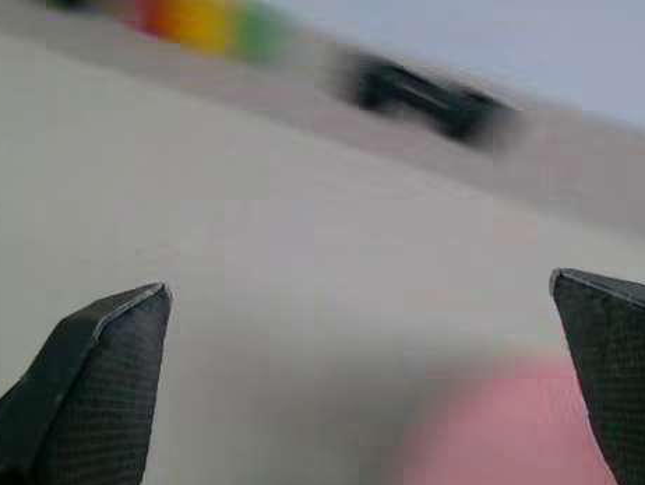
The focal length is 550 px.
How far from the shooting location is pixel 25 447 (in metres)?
0.055

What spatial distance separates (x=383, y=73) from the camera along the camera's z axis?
47.4cm

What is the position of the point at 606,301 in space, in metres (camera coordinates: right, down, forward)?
(0.043, 0.009, 0.084)

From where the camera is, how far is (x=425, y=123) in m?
0.470

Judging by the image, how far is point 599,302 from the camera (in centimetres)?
8.6

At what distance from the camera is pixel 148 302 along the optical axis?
0.297 ft

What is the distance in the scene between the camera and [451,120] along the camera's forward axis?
1.537 feet

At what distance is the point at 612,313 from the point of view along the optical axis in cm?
8.3

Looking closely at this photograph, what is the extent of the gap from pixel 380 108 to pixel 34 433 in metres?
0.447

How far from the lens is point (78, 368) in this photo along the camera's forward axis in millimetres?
64

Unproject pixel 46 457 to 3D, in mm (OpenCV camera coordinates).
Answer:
(-29, 23, 57)

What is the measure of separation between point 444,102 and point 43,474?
45.5 cm

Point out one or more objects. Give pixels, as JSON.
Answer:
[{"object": "pale wall", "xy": [539, 2]}, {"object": "beige table", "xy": [147, 182]}]

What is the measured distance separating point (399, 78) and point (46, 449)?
46.0 cm
